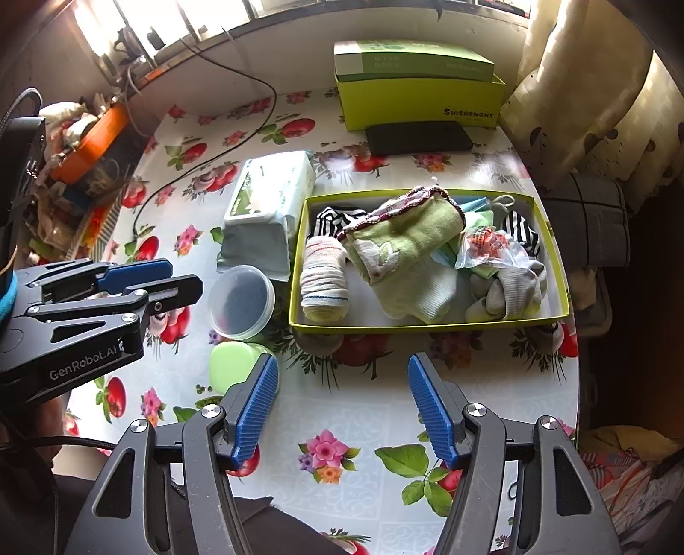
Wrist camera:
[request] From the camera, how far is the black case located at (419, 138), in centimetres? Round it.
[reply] That's 34 cm.
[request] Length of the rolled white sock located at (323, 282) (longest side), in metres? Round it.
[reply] 0.08 m end to end.
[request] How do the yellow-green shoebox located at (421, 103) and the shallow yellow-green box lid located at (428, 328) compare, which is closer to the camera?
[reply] The shallow yellow-green box lid is closer.
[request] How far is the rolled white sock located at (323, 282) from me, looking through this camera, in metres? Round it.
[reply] Maybe 0.23 m.
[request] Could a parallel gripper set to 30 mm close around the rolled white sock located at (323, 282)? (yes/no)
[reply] No.
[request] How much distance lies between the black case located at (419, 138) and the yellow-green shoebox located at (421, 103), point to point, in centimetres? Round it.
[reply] Straight line: 7 cm.
